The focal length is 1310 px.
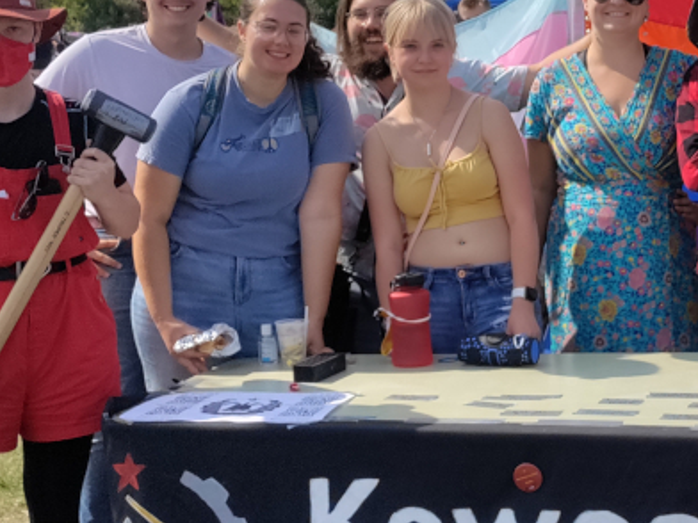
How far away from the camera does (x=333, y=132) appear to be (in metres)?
3.31

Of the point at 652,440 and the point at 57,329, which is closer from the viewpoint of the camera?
the point at 652,440

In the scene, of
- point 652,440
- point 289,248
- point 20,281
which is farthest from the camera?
point 289,248

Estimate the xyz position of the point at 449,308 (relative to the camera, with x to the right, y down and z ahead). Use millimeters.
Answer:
(256, 120, 3327)

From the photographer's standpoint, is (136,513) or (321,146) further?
(321,146)

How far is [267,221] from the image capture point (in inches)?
130

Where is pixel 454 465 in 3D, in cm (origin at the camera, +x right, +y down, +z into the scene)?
(21, 40, 253)

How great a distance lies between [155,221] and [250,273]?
0.26 metres

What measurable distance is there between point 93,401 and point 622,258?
1.30m

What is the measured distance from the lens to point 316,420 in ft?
8.68

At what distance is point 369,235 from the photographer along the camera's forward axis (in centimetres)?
370

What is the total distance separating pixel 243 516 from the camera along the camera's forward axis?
2.71 m

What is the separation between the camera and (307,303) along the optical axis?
3.32 meters

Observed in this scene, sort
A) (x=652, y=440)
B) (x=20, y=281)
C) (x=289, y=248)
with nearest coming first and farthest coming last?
(x=652, y=440) → (x=20, y=281) → (x=289, y=248)

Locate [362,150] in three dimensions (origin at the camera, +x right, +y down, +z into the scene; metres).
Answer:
(0.04, -0.28, 3.34)

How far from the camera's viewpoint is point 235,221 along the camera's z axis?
330 cm

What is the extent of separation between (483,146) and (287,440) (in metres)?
0.98

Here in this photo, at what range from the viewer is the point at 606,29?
126 inches

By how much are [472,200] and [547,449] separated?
944 mm

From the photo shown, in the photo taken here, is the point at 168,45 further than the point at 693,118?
Yes

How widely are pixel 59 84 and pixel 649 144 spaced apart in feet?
5.47

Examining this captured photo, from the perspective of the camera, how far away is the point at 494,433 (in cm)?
249

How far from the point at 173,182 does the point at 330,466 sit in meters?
0.96
